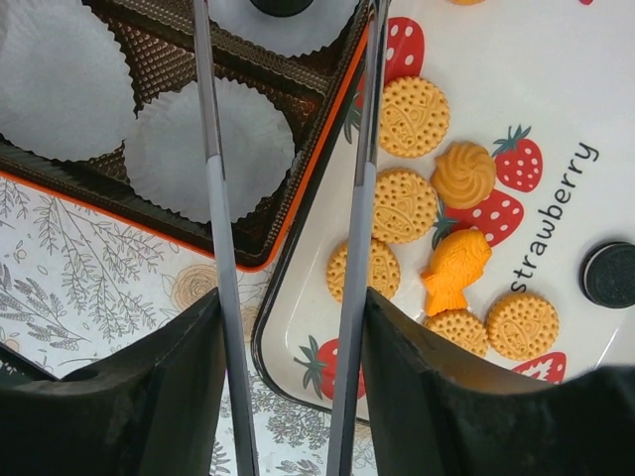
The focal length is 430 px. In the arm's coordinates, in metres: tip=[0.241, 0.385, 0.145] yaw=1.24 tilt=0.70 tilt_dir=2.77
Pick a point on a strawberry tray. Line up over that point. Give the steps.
Strawberry tray: at (565, 76)
Going straight down, the gripper lands at: (289, 237)
Offset right in the image ≈ 0.175 m
Offset up in the image ≈ 0.100 m
Image right, in the arm's axes = (cos(yaw), sin(yaw)) = (cos(1.24), sin(1.24)) = (0.325, 0.946)
Image up, in the arm's axes = (-sin(yaw), cos(yaw)) = (-0.946, 0.325)
Move = offset right * image right + offset up * image up = 0.175 * (0.325, 0.946) + 0.100 * (-0.946, 0.325) = (-0.038, 0.198) m
New position = tip + move = (0.241, 0.385) + (-0.038, 0.198) = (0.203, 0.583) m
Length of the move = sqrt((-0.038)^2 + 0.198^2) = 0.202 m
Lined up before the move (within 0.02 m)? 0.202 >= 0.02, so no
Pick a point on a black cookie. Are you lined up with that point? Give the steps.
Black cookie: at (617, 267)
Going straight down, the gripper lands at: (289, 237)
Offset right in the image ≈ 0.219 m
Offset up in the image ≈ -0.022 m
Image right, in the arm's axes = (cos(yaw), sin(yaw)) = (cos(1.24), sin(1.24)) = (0.325, 0.946)
Image up, in the arm's axes = (-sin(yaw), cos(yaw)) = (-0.946, 0.325)
Move = offset right * image right + offset up * image up = 0.219 * (0.325, 0.946) + (-0.022) * (-0.946, 0.325) = (0.092, 0.200) m
New position = tip + move = (0.241, 0.385) + (0.092, 0.200) = (0.333, 0.585) m
Length of the move = sqrt(0.092^2 + 0.200^2) = 0.220 m
Lined up (within 0.02 m)? 0.220 >= 0.02, so no
